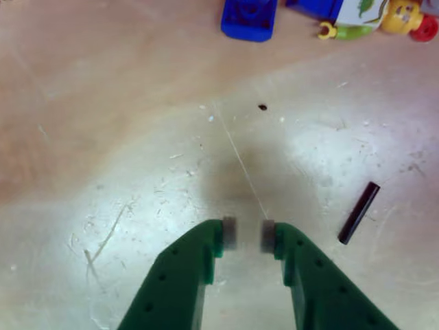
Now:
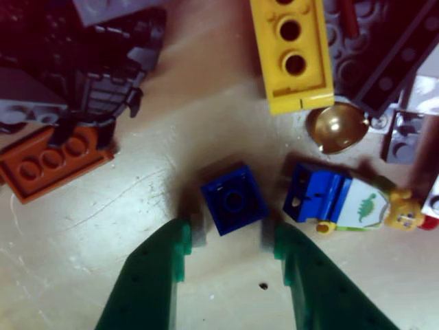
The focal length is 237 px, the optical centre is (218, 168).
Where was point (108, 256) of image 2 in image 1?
[109, 167]
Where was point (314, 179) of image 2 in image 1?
moved
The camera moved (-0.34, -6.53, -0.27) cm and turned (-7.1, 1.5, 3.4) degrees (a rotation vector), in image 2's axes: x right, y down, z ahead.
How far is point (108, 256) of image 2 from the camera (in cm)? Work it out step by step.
Match in image 1: (109, 167)
Lens distortion: small
Without the rotation = (109, 167) rotated by (7.1, -1.5, -3.4) degrees = (100, 144)
Shift in y = 144 - 256 = -112 px
Pixels from centre = 144 - 168 = -24 px
Depth = (focal length * move down - pixels from centre * move ahead) / shift = (237 * (-6.53) - (-24) * (-0.27)) / (-112) = (-1547.61 - 6.48) / (-112) = -1554.09 / (-112) = 13.9 cm
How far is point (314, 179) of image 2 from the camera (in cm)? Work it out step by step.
Match in image 1: it moved, so can't triangulate
Estimated depth ≈ 11.2 cm
